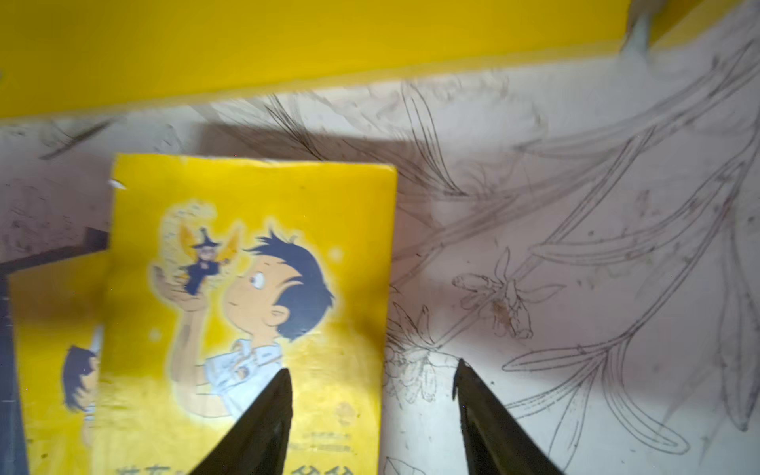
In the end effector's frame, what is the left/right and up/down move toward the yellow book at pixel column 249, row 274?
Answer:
5.7 centimeters to the left and 1.3 centimeters up.
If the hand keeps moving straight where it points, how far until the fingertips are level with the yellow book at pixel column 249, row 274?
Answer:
It's 4.4 centimeters.
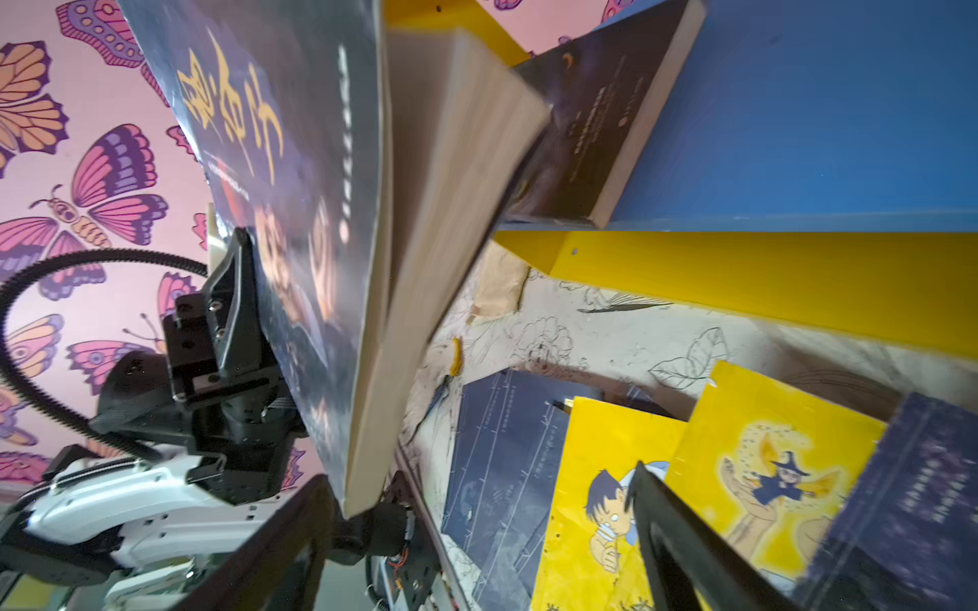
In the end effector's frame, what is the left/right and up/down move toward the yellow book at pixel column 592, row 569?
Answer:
8.3 centimeters to the right and 18.7 centimeters down.
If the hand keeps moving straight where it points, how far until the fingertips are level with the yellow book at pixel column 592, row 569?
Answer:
It's 7.6 centimeters.
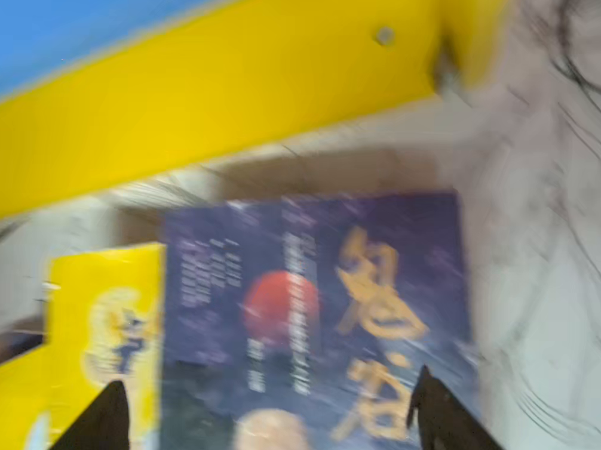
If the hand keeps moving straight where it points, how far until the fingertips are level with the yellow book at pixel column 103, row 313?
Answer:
It's 10.7 centimeters.
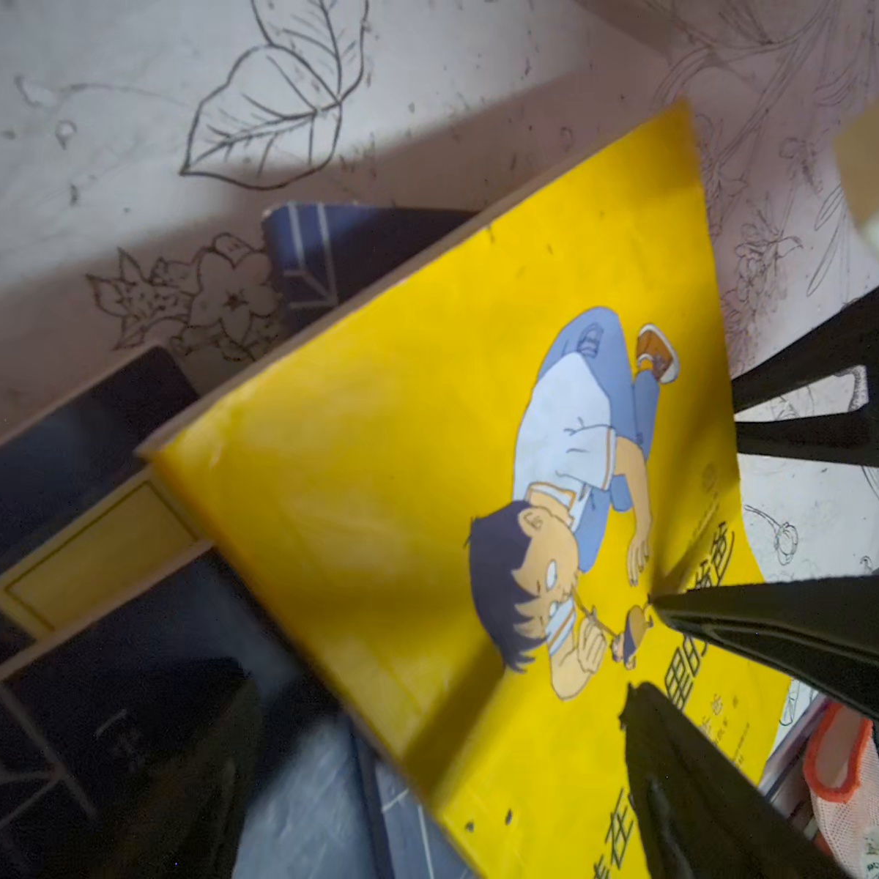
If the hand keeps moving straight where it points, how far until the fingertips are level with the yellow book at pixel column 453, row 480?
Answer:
It's 2.0 centimeters.
